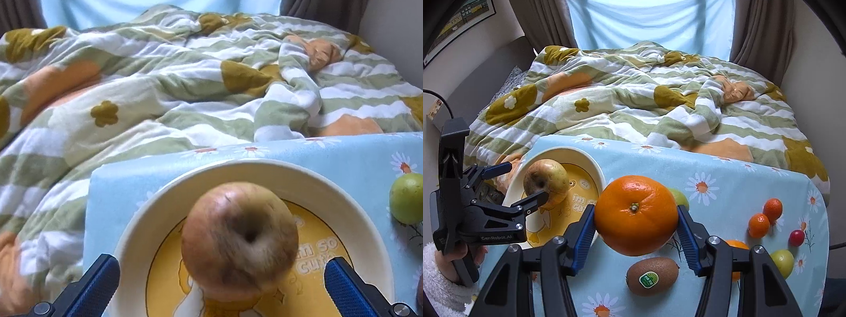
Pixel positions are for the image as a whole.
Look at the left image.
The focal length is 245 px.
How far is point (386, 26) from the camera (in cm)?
80.5
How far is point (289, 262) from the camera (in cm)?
13.0
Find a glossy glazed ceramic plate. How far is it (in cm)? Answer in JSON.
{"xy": [356, 222], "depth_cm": 17.1}
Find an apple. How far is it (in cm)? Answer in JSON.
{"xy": [240, 240], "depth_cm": 12.5}
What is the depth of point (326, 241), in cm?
18.4
